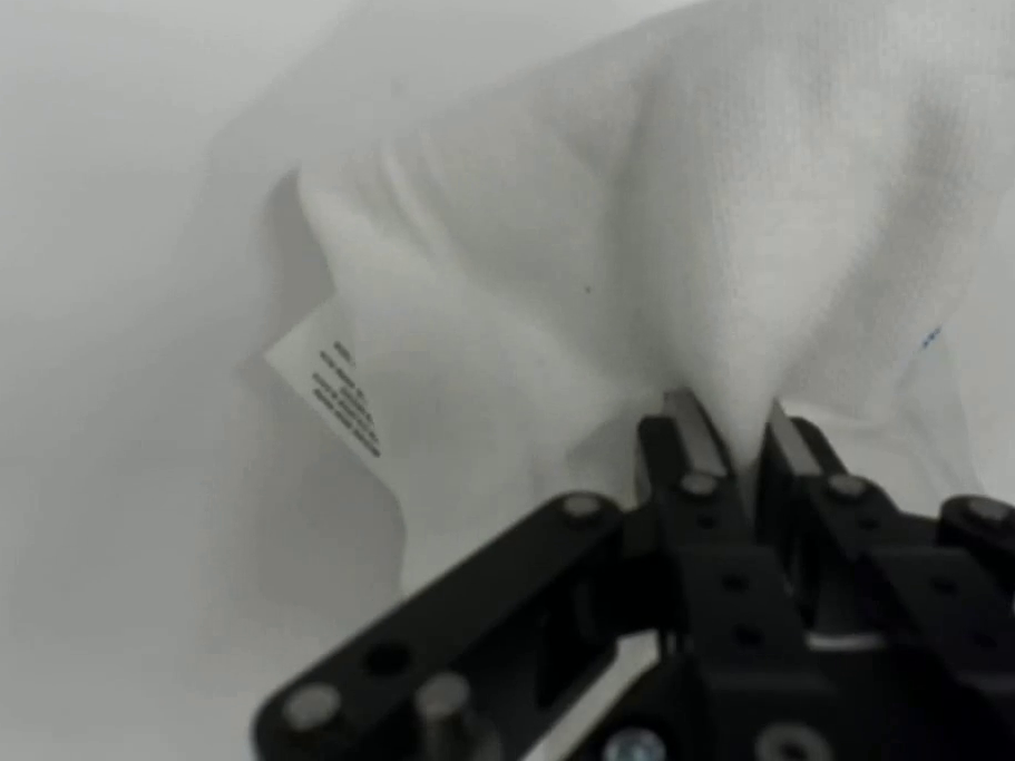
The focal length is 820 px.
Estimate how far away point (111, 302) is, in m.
0.225
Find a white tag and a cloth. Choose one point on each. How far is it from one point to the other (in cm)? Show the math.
White tag: at (314, 363), depth ≈ 22.9 cm
Cloth: at (690, 216), depth ≈ 14.7 cm
Gap across the image ≈ 9.7 cm
Depth gap = 22.9 − 14.7 = 8.2 cm
Straight-line distance = √(gap across the image² + depth gap²) = √(9.7² + 8.2²) = 12.7 cm
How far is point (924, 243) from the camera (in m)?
0.152
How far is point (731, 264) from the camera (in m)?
0.144
